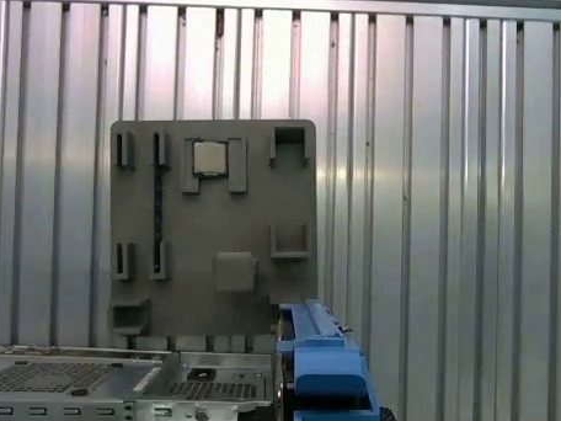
Distance, pixel (432, 240) to the disk @ (329, 420) (meters)? Format: JSON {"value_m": 0.417}
in the picture how much farther away pixel (187, 280) is than the disk @ (329, 420)
Report lengths in meters. Format: JSON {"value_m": 0.376}
From where this photo was taken, how far away is pixel (432, 240) (meters)? Format: JSON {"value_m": 0.503}
i need the depth for pixel (394, 299)
Report lengths in meters. Format: JSON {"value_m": 0.497}
Relative to the camera, is pixel (327, 145) farther off than pixel (246, 378)? Format: JSON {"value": true}
Depth to pixel (145, 22), please. Report lengths in meters. Format: JSON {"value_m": 0.525}
